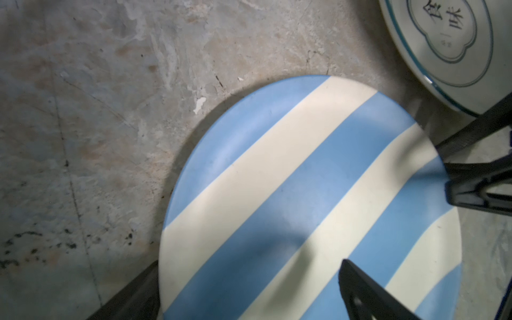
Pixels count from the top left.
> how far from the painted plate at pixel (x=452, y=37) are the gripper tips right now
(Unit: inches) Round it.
approx 11 inches
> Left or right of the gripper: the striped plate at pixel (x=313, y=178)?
Right, I think.
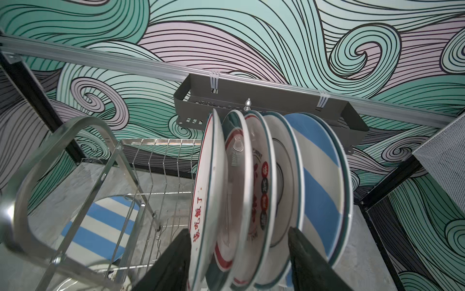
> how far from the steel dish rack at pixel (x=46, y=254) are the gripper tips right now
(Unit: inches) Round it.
approx 8 inches
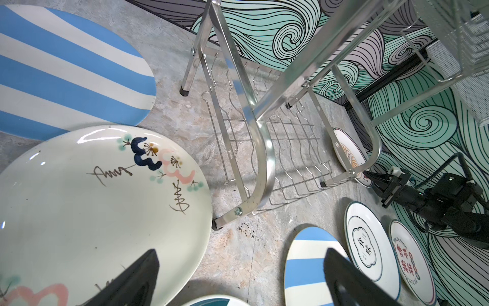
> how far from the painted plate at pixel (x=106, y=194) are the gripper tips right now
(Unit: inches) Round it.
approx 7 inches
